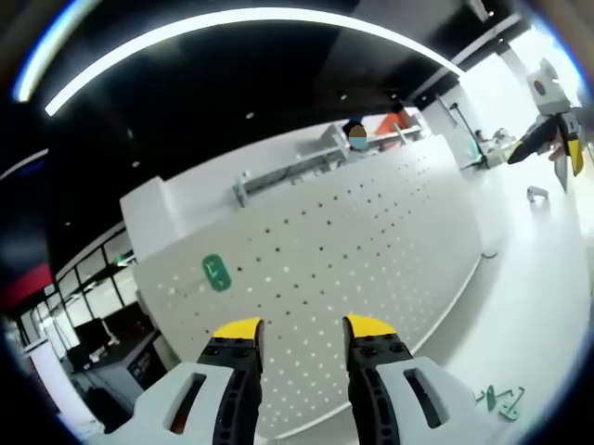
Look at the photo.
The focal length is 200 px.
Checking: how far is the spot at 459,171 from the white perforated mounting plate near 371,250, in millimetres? 405 mm
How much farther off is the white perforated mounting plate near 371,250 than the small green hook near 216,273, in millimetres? 61 mm
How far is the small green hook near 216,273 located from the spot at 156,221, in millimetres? 2564 mm
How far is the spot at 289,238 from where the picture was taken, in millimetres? 243 mm
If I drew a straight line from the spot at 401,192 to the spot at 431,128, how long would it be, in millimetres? 5574 mm
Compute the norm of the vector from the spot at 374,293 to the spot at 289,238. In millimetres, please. 152 mm
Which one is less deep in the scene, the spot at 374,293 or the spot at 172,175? the spot at 374,293
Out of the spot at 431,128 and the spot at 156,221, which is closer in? the spot at 156,221
